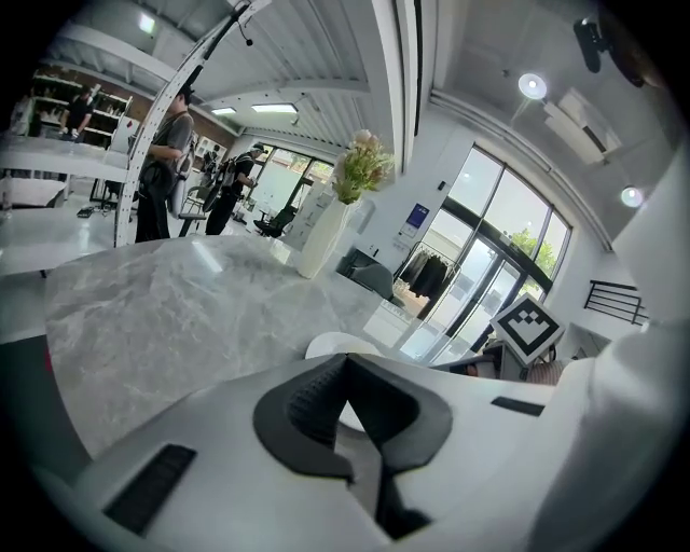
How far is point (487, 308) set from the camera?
118.09 inches

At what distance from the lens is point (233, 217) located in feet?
12.979

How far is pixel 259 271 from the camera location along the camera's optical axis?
32.2cm

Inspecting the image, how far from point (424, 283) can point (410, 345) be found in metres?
2.705

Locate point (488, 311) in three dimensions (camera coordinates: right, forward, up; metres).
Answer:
(3.312, 2.993, -0.805)

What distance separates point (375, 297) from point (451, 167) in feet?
12.422

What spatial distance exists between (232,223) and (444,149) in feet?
17.433

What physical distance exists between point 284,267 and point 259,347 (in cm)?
27.3

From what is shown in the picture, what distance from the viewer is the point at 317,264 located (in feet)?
1.329

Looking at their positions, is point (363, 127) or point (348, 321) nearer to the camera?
point (348, 321)

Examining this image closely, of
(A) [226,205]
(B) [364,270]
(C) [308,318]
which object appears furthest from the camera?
(A) [226,205]

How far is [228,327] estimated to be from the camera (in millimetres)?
162

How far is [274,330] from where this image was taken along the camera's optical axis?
204mm

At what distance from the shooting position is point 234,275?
257 millimetres

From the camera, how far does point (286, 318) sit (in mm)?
241

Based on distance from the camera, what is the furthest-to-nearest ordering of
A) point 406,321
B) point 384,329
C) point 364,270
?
point 364,270, point 406,321, point 384,329

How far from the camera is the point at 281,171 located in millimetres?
4007

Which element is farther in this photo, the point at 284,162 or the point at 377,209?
the point at 284,162

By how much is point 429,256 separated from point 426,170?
5.991ft

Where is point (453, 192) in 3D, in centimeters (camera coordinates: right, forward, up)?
(234.0, 291.4, 180.5)

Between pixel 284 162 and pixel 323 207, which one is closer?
pixel 323 207

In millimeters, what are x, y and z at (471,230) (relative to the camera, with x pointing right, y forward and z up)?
(2724, 2922, 987)

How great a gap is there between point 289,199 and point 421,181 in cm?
323.2
